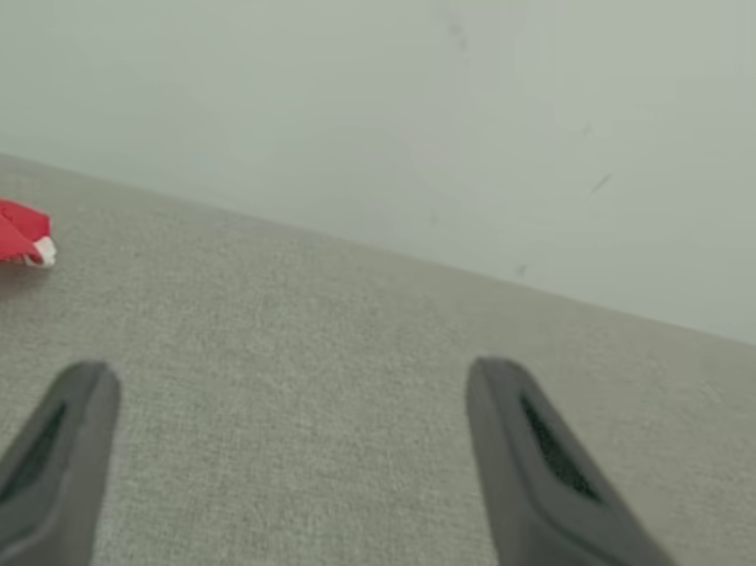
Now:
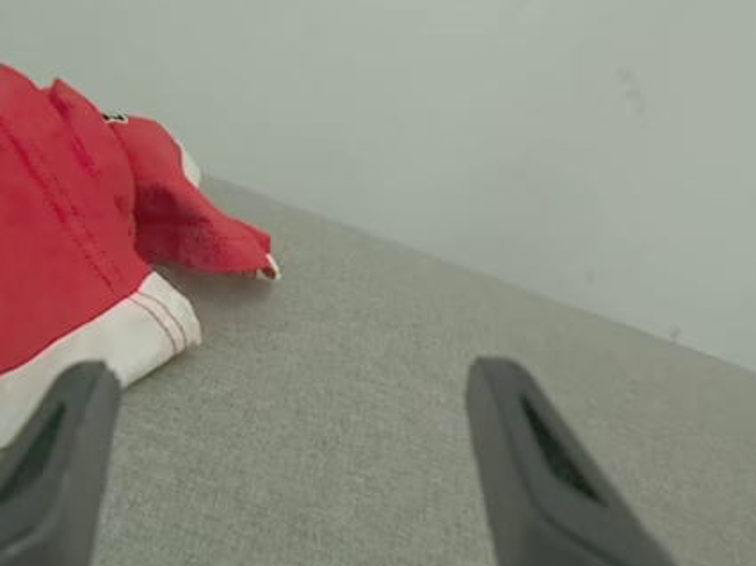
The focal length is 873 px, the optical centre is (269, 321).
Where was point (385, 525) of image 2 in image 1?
[160, 533]
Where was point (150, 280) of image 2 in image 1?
out of view
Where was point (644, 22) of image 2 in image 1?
out of view
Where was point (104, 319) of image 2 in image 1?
out of view
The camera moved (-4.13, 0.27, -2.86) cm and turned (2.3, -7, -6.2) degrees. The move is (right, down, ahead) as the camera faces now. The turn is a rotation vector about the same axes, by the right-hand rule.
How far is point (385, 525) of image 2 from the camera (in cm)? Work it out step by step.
Same point in image 1: (160, 533)
Lens distortion: small
Corrected for the turn = (160, 533) rotated by (-2.3, 7, 6.2) degrees = (242, 561)
Disparity in x = 242 − 385 = -143 px
Pixels from centre = 242 − 269 = -27 px
Depth = (focal length × move right − pixels from centre × move ahead) / disparity = (873 × (-4.13) − (-27) × (-2.86)) / (-143) = (-3605.49 − 77.22) / (-143) = -3682.71 / (-143) = 25.8 cm
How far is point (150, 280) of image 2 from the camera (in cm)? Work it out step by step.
Same point in image 1: out of view, so can't triangulate
Estimated depth ≈ 28.6 cm
